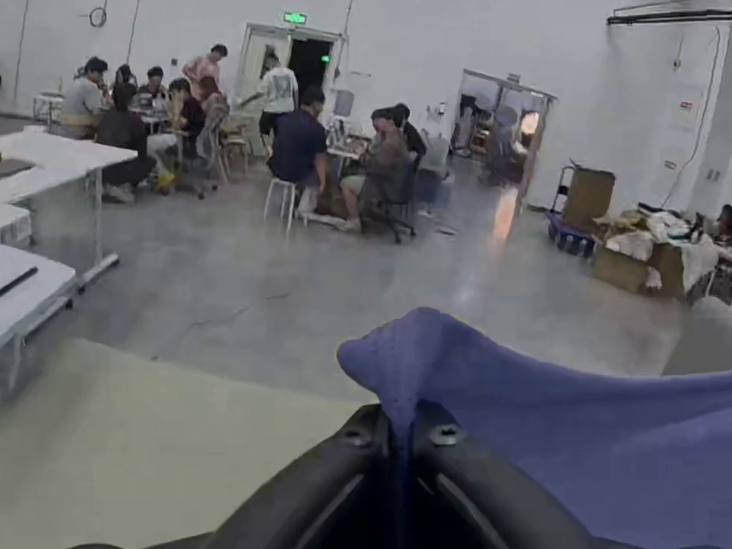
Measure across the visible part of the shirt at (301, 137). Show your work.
Physical span ≈ 61.1 cm
Edge pixels: (293, 182), (306, 111)
Span in pixels = √((306 - 293)² + (182 - 111)²) = 72 px
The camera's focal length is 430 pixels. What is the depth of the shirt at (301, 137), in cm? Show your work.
Depth = focal length × physical span / span in pixels = 430 × 61.1 / 72 = 364.9 cm
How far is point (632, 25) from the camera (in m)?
6.556
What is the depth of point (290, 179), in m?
3.562
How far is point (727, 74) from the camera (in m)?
5.717
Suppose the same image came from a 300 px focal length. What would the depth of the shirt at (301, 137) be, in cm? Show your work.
Depth = focal length × physical span / span in pixels = 300 × 61.1 / 72 = 254.6 cm
